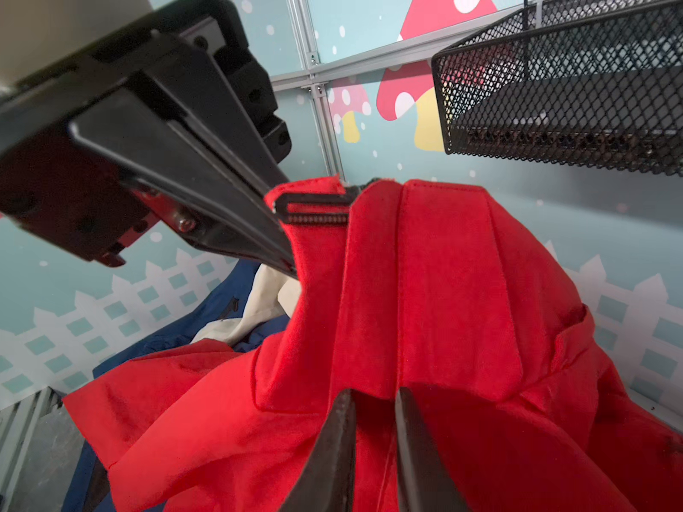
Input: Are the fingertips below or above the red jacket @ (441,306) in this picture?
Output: below
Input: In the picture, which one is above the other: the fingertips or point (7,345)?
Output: point (7,345)
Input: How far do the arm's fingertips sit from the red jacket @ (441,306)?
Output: approximately 4.0cm
